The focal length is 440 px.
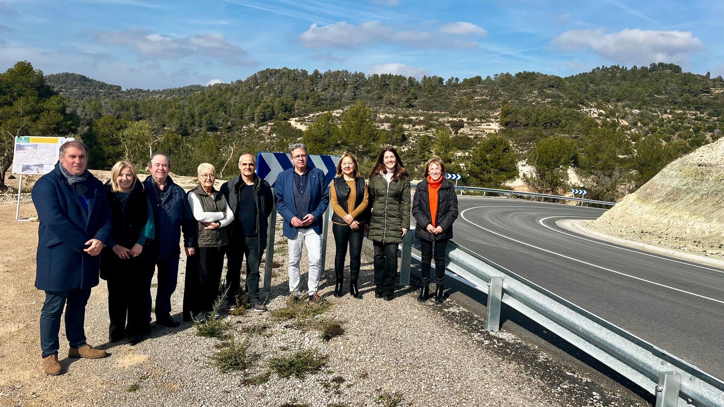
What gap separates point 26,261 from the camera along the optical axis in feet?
25.2

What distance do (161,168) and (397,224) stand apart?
111 inches

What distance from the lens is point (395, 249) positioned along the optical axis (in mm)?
5578

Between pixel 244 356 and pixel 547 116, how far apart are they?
265 feet

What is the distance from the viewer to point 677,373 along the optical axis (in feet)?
9.66

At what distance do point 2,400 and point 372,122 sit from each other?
44.8 metres

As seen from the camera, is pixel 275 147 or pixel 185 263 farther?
pixel 275 147

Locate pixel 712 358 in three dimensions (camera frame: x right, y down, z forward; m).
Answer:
(3.74, 1.65, 4.70)

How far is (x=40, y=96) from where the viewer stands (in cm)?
4081

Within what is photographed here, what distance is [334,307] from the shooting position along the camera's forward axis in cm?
532

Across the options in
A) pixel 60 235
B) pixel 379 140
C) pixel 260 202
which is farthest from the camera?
pixel 379 140

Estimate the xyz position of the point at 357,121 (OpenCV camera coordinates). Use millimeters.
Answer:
(-461, -8389, 45188)

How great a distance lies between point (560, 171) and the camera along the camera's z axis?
4422 centimetres

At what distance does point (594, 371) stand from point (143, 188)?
15.0 feet

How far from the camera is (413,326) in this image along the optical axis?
478 centimetres

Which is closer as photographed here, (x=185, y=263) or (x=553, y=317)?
(x=553, y=317)

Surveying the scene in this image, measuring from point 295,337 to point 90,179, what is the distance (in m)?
2.36

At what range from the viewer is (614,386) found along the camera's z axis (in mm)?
3699

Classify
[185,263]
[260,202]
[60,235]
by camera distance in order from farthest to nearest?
1. [185,263]
2. [260,202]
3. [60,235]

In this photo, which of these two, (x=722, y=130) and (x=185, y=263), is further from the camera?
(x=722, y=130)

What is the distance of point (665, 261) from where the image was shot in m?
11.8

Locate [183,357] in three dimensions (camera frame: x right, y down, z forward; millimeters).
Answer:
(-1590, 1369, 3916)

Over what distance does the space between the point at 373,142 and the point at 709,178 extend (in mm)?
32270
